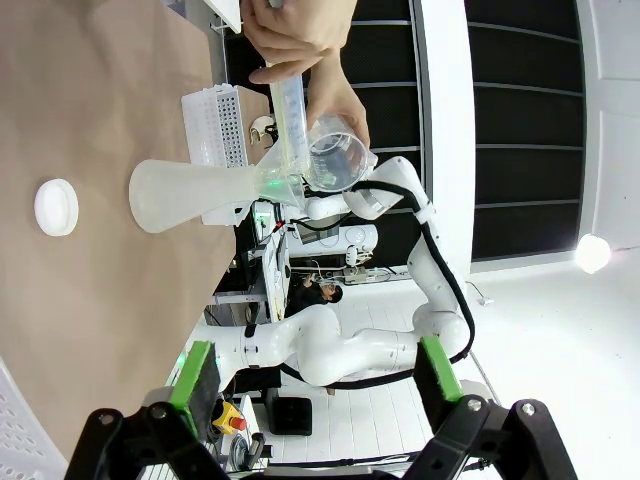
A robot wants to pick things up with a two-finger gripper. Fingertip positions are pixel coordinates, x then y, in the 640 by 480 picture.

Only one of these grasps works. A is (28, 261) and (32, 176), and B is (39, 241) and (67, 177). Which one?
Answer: B

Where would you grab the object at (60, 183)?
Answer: [[50, 169], [61, 246]]

